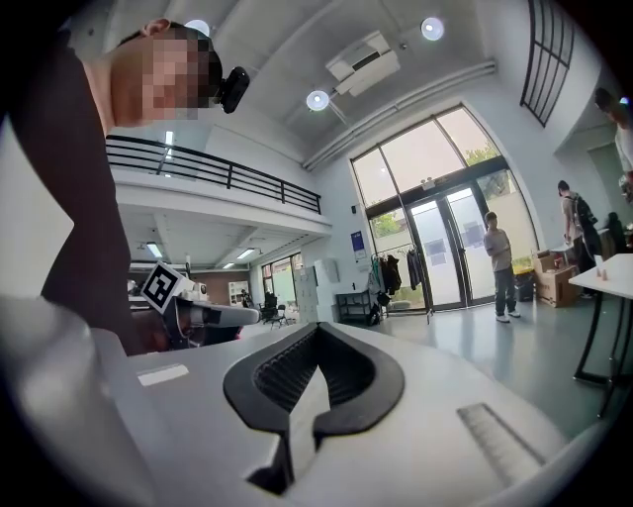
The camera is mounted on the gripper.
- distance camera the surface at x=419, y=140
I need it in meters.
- About 2.723 m from the camera.
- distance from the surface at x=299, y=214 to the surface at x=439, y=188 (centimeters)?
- Looks like 308.4 cm.
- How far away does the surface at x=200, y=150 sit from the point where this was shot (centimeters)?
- Roughly 219.5 cm.
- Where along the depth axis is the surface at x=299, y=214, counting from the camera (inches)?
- 128.1 in or so.
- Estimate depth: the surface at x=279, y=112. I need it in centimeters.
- Maybe 321.9 cm.
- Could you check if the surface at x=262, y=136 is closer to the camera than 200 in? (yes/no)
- Yes.
